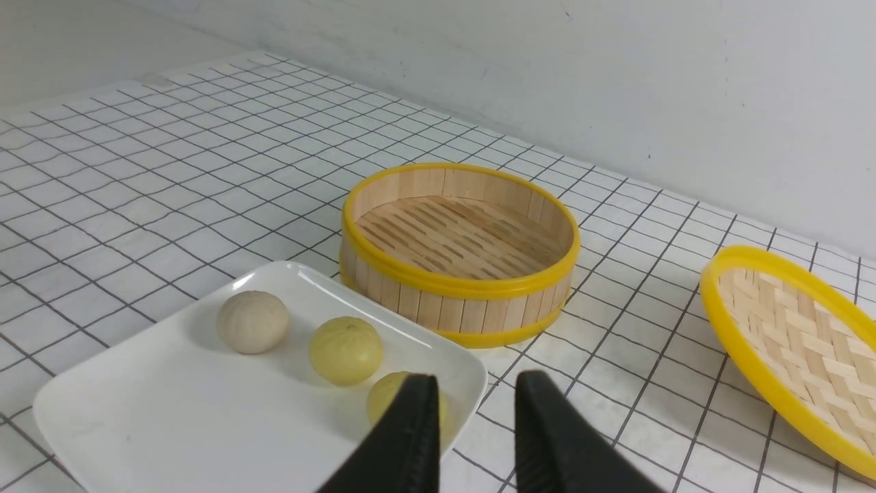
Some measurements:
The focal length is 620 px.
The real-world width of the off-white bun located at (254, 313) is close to 53mm.
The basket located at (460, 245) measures 204mm across.
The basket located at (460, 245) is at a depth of 595mm.
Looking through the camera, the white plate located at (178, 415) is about 431mm away.
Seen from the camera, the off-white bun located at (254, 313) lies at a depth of 472mm.
